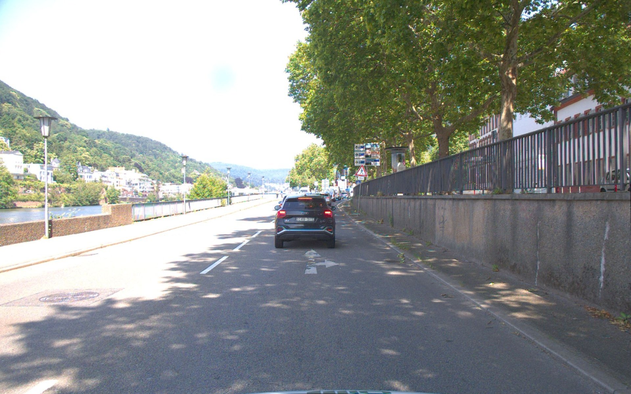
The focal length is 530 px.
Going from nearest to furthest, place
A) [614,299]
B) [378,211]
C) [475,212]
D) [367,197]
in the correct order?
[614,299]
[475,212]
[378,211]
[367,197]

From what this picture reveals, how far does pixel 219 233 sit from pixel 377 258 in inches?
393

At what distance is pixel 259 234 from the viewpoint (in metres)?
19.8

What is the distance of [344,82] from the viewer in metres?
29.1

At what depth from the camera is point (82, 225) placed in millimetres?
22318

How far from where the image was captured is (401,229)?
20.5 m

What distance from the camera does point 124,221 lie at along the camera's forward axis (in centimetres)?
2730

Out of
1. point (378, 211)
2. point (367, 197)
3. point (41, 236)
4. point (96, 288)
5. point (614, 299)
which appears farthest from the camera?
point (367, 197)

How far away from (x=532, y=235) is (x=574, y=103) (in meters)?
47.4

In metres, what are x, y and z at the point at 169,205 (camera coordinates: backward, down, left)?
(-36.70, 0.74, 10.46)

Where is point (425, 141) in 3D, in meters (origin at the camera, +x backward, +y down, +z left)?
(-58.68, -5.50, -11.64)

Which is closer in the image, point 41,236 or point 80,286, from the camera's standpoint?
point 80,286

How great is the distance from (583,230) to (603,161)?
918 millimetres

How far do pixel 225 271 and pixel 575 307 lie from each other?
642 centimetres

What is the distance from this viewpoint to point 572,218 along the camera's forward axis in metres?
7.42

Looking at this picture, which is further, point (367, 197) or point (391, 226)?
point (367, 197)

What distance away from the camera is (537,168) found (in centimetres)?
887

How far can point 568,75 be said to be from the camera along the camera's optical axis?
28533 millimetres

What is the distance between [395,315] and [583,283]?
103 inches

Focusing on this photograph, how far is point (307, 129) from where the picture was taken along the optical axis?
1517 inches

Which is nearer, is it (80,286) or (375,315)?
(375,315)

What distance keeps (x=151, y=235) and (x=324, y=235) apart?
9910mm

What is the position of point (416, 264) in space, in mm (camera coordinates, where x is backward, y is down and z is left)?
(-11789, 1490, -2120)
